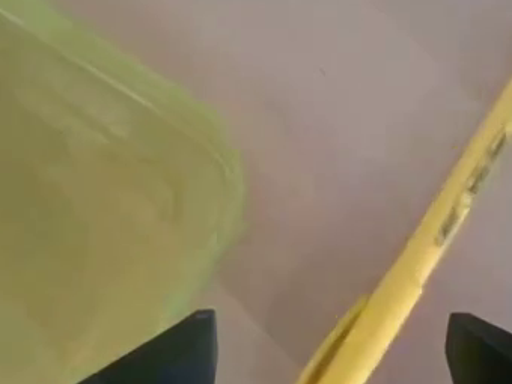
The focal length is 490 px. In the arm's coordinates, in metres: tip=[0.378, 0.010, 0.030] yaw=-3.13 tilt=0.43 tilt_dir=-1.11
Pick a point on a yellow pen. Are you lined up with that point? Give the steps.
Yellow pen: at (338, 371)
Spot straight below the gripper: (347, 315)
Offset right in the picture ≈ -0.002 m
Offset up in the picture ≈ -0.015 m
Picture right, in the arm's axes = (cos(yaw), sin(yaw)) = (cos(-3.13), sin(-3.13)) = (-1.000, -0.012)
Picture up, in the arm's axes = (-sin(yaw), cos(yaw)) = (0.012, -1.000)
Move = offset right · picture right + offset up · picture up = -0.002 · (-1.000, -0.012) + (-0.015) · (0.012, -1.000) = (0.002, 0.015) m
New position = tip + move = (0.378, 0.010) + (0.002, 0.015) = (0.380, 0.025) m
Distance to move = √(0.002² + 0.015²) = 0.015 m
Lined up (within 0.02 m)? 0.015 < 0.02, so yes
